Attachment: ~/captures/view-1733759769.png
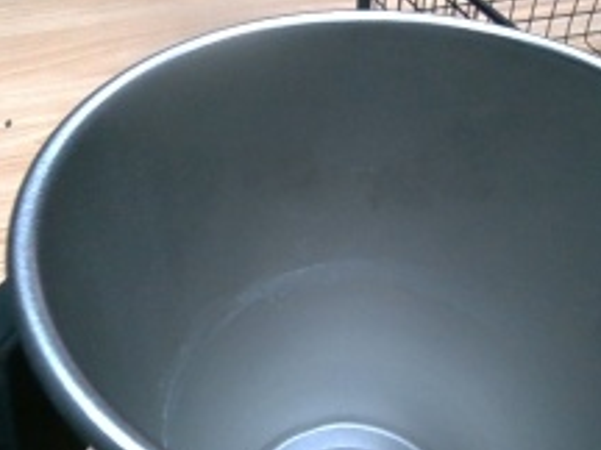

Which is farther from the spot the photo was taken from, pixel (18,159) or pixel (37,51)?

pixel (37,51)

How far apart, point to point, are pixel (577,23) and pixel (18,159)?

About 31.4 cm.

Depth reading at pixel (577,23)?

It's about 35.4 cm away.

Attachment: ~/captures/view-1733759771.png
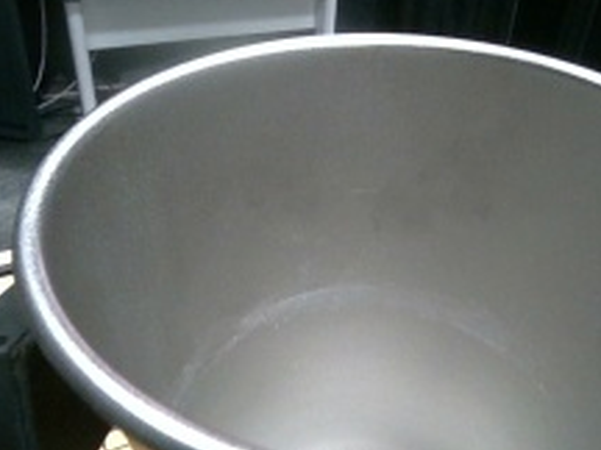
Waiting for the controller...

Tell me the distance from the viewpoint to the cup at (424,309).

It's 11.4 cm away.

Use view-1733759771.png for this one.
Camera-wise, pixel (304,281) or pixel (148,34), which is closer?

Pixel (304,281).

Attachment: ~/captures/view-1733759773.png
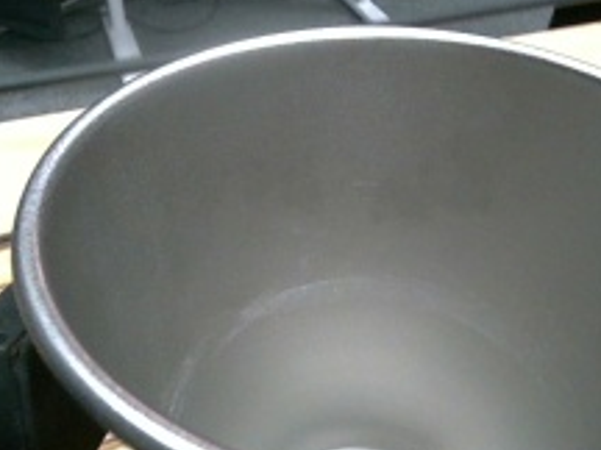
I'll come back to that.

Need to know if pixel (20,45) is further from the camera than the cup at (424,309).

yes

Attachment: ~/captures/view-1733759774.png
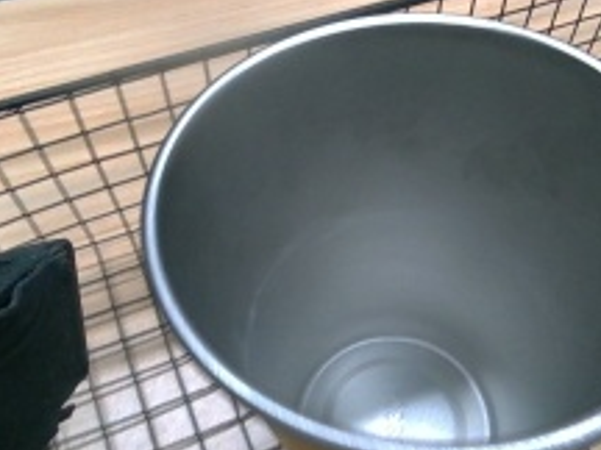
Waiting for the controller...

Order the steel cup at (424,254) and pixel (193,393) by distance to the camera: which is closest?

The steel cup at (424,254), by the look of it.

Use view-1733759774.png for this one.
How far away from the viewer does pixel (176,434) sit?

Roughly 18.2 cm.

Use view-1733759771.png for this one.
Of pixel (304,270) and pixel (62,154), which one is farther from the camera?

That would be pixel (304,270).

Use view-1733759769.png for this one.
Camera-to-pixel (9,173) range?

It's about 24.7 cm away.

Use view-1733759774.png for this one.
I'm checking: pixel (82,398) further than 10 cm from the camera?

yes

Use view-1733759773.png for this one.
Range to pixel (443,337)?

Approximately 11.2 cm.

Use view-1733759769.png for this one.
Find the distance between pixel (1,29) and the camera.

33.8 cm or so.

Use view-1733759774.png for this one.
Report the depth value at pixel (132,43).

Close to 28.7 cm.

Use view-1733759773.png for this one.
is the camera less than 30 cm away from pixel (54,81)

yes

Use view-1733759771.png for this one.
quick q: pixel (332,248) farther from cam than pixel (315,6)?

no

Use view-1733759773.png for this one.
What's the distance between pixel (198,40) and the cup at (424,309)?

About 166.6 cm, straight-line.

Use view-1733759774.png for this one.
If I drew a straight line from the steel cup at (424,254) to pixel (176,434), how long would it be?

9.5 cm or so.

